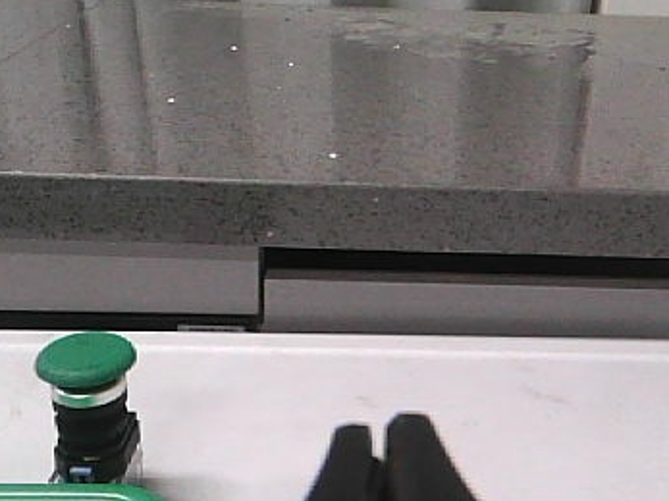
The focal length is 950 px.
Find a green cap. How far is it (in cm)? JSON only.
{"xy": [89, 361], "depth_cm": 38.6}
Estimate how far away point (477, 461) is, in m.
0.459
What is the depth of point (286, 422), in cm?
48.3
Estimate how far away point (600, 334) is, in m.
0.583
